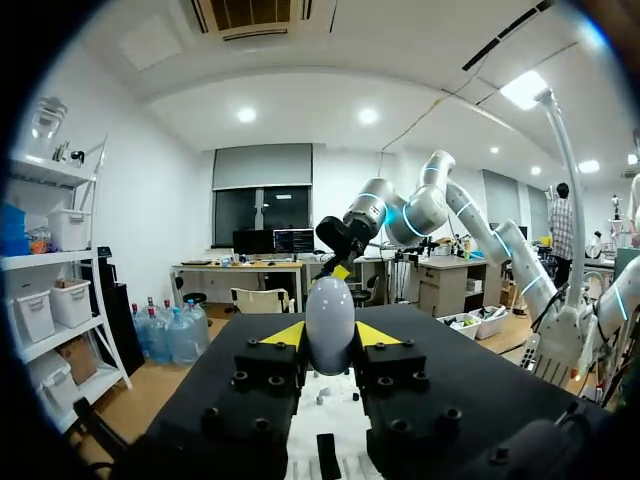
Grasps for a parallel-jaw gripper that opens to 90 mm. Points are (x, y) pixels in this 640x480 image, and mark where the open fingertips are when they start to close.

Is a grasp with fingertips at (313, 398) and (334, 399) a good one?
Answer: Yes

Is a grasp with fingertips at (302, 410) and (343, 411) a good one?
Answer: No

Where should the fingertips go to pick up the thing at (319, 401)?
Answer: [[306, 401], [341, 398]]

